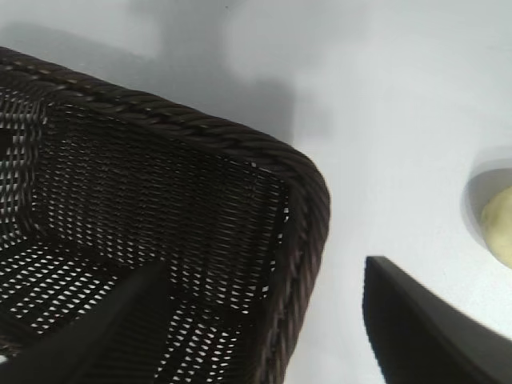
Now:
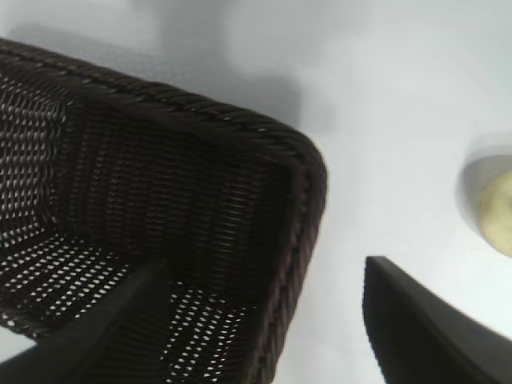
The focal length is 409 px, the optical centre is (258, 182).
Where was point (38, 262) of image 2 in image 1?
[19, 274]
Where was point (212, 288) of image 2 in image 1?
[206, 304]
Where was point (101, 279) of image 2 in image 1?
[86, 293]
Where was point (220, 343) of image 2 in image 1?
[214, 366]
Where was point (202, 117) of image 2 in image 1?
[191, 131]
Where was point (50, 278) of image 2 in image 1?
[32, 292]
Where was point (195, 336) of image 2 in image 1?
[187, 357]
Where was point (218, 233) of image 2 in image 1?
[211, 245]
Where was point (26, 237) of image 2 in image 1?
[6, 246]
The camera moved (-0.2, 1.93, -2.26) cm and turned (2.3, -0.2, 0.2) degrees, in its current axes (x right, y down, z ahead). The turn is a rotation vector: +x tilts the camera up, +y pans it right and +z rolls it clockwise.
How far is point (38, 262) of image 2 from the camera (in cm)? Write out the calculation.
Match in image 1: (19, 274)
Lens distortion: small
With the camera's turn undone = (19, 274) rotated by (-2.3, 0.2, -0.2) degrees = (19, 292)
Disparity in y = 292 - 262 = 30 px
Pixels from centre = 292 - 182 = 110 px
Depth = (focal length * move down - pixels from centre * move ahead) / disparity = (409 * 1.93 - 110 * (-2.26)) / 30 = (789.37 - (-248.6)) / 30 = 1037.97 / 30 = 34.6 cm
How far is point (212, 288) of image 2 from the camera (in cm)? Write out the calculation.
Match in image 1: (206, 304)
Lens distortion: small
With the camera's turn undone = (206, 304) rotated by (-2.3, 0.2, -0.2) degrees = (207, 322)
Disparity in y = 322 - 288 = 34 px
Pixels from centre = 322 - 182 = 140 px
Depth = (focal length * move down - pixels from centre * move ahead) / disparity = (409 * 1.93 - 140 * (-2.26)) / 34 = (789.37 - (-316.4)) / 34 = 1105.77 / 34 = 32.5 cm
